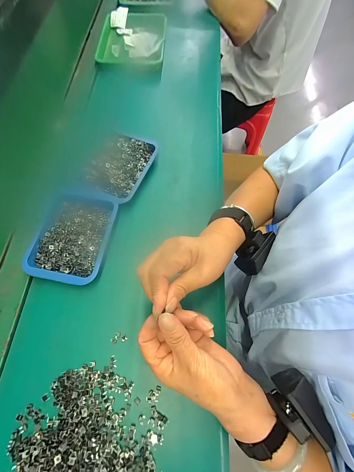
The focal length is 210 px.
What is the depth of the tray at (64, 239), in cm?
34.2
